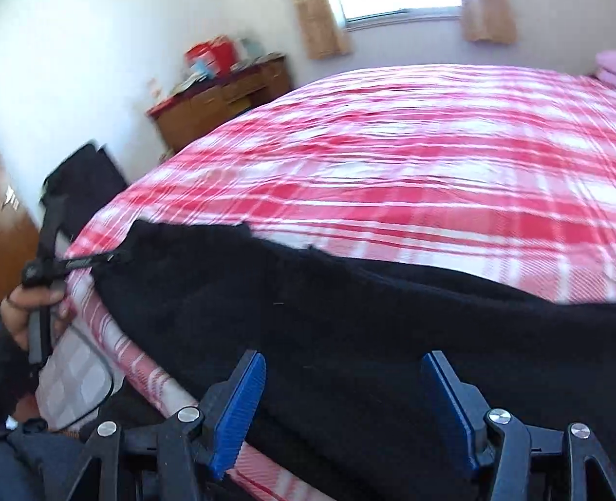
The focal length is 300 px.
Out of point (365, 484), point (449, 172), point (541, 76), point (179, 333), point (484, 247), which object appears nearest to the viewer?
point (365, 484)

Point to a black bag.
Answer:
(81,169)

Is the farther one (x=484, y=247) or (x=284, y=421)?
(x=484, y=247)

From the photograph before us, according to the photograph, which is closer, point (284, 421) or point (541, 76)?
point (284, 421)

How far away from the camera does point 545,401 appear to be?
97mm

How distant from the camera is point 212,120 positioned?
1919 mm

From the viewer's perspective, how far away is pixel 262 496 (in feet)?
0.427

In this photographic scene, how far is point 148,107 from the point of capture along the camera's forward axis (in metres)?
1.974

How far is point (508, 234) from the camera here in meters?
0.200

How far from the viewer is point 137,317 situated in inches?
10.74

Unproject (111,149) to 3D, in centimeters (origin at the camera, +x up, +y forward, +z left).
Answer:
(80.0, 184.2, 153.4)

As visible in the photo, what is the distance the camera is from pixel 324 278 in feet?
0.673

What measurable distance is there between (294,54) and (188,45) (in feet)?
3.228

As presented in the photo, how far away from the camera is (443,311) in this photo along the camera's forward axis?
15.7cm

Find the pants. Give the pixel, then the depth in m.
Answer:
[387, 320], 0.171 m

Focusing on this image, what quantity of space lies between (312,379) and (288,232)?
168mm

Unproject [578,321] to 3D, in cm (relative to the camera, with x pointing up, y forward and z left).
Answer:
(-3.8, 11.3, -15.3)

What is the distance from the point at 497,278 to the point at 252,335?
17.9cm

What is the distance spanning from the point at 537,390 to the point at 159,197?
0.586 m
